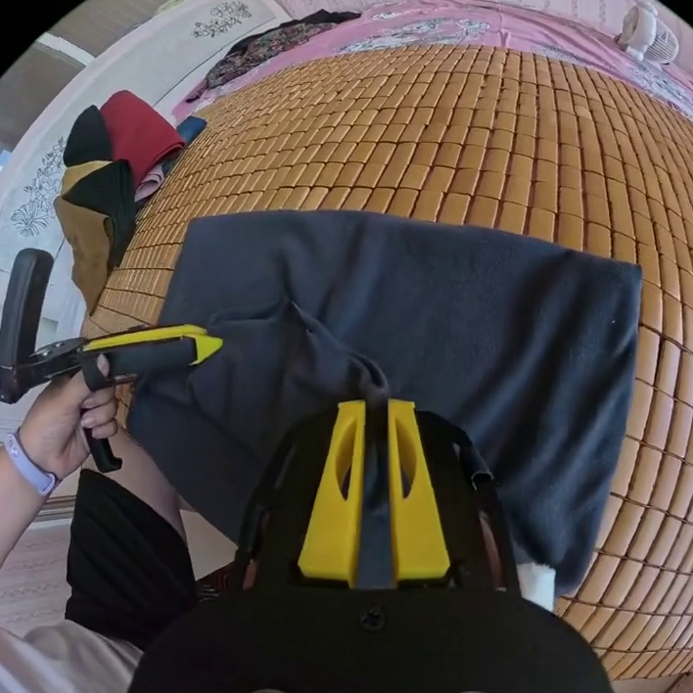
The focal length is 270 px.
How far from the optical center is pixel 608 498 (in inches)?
3.85

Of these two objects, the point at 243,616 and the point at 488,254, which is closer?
the point at 243,616

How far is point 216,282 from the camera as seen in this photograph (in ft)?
0.820

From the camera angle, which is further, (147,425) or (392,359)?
(147,425)

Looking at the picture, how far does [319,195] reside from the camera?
0.827ft

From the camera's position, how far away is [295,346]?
19.1cm

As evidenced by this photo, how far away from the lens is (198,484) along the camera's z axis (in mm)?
206

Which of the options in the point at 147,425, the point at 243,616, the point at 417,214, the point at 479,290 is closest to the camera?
the point at 243,616

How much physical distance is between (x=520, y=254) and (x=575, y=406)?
98mm

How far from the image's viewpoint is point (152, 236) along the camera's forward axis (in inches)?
15.18

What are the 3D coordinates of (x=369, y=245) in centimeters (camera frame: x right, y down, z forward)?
(1.5, -7.2, 19.2)

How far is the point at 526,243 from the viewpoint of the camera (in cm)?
14.9

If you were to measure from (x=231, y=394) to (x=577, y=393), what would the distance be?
233 mm

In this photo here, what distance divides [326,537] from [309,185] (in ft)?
0.979

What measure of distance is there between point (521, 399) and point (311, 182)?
27.2 centimetres

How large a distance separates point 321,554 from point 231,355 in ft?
0.603

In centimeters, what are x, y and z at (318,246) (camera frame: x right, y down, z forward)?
(-2.2, -7.9, 21.2)

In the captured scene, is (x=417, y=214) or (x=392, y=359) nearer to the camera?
(x=392, y=359)

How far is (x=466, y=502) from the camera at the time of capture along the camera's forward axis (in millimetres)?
63

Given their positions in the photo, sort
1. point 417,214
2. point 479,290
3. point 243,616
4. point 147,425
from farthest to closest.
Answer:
point 147,425 > point 417,214 > point 479,290 > point 243,616

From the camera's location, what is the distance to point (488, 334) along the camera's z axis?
147mm

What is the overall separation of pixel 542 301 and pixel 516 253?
1.45 inches

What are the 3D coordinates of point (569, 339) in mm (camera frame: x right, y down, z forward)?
(122, -10, 122)
